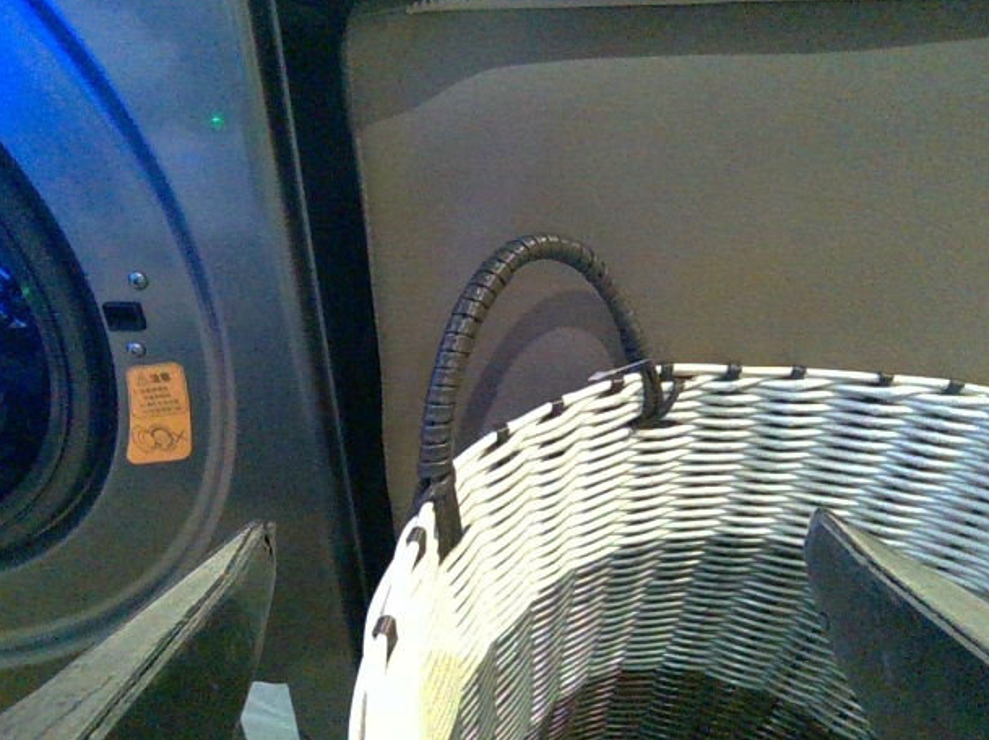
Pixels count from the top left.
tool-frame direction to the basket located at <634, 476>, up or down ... down
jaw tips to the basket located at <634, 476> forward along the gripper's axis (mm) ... 199
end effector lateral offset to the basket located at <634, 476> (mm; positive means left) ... -78
